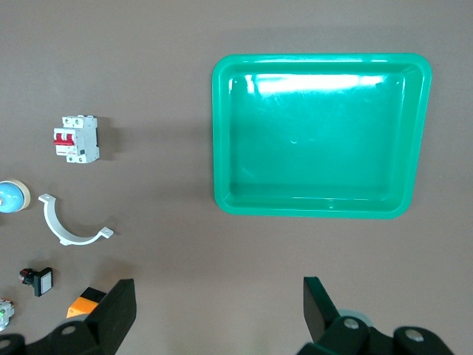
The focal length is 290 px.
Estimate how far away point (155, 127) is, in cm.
50.5
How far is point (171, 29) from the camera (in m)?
0.459
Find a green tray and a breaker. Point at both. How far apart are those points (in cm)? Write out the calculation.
Green tray: at (222, 133), depth ≈ 47.5 cm
Breaker: at (77, 139), depth ≈ 46.1 cm
Offset in the image plane ≈ 23.5 cm
Depth offset = 47.5 - 46.1 = 1.4 cm
Total distance = sqrt(offset in the image plane^2 + depth offset^2) = sqrt(23.5^2 + 1.4^2) = 23.5 cm
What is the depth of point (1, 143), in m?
0.540
